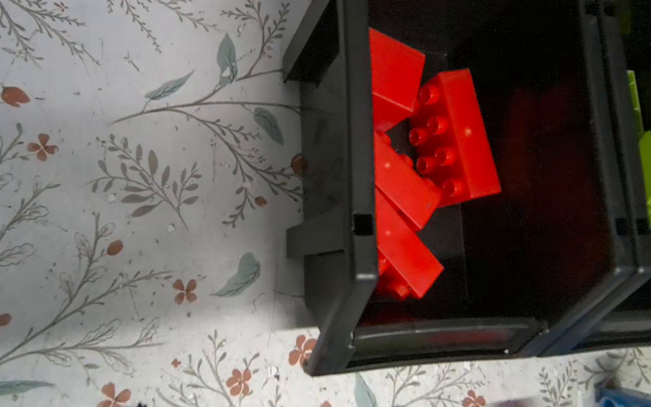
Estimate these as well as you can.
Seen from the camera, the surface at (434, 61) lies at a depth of 25 cm.
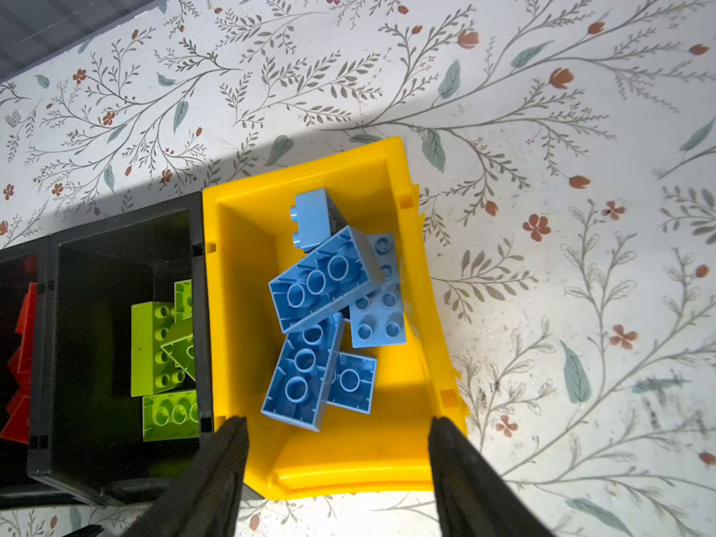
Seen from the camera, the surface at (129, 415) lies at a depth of 22 cm.
